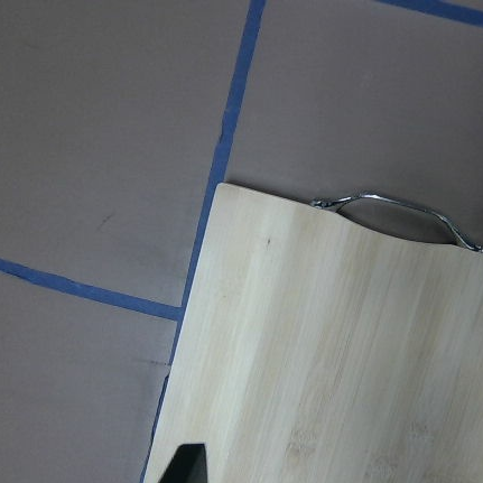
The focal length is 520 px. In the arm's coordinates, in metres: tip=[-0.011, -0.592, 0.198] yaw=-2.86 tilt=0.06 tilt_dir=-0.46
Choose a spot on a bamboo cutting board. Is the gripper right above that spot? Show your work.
Bamboo cutting board: pixel (358, 367)
Going straight down, the gripper lands at: (354, 337)
Offset right in the picture ≈ 0.001 m
Offset up in the picture ≈ -0.020 m
Picture right, in the arm's axes = (cos(yaw), sin(yaw)) = (cos(-2.86), sin(-2.86)) = (-0.961, -0.278)
Picture up, in the arm's axes = (-sin(yaw), cos(yaw)) = (0.278, -0.961)
Move = offset right * picture right + offset up * picture up = 0.001 * (-0.961, -0.278) + (-0.020) * (0.278, -0.961) = (-0.007, 0.019) m
New position = tip + move = (-0.011, -0.592) + (-0.007, 0.019) = (-0.018, -0.573) m
Length of the move = sqrt((-0.007)^2 + 0.019^2) = 0.02025 m
Lined up (within 0.02 m)? 0.02025 >= 0.02, so no
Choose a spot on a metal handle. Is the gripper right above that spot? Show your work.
Metal handle: pixel (463, 241)
Going straight down, the gripper lands at: (354, 337)
Offset right in the picture ≈ 0.072 m
Offset up in the picture ≈ 0.062 m
Picture right, in the arm's axes = (cos(yaw), sin(yaw)) = (cos(-2.86), sin(-2.86)) = (-0.961, -0.278)
Picture up, in the arm's axes = (-sin(yaw), cos(yaw)) = (0.278, -0.961)
Move = offset right * picture right + offset up * picture up = 0.072 * (-0.961, -0.278) + 0.062 * (0.278, -0.961) = (-0.052, -0.080) m
New position = tip + move = (-0.011, -0.592) + (-0.052, -0.080) = (-0.063, -0.672) m
Length of the move = sqrt((-0.052)^2 + (-0.080)^2) = 0.095 m
Lined up (within 0.02 m)? 0.095 >= 0.02, so no
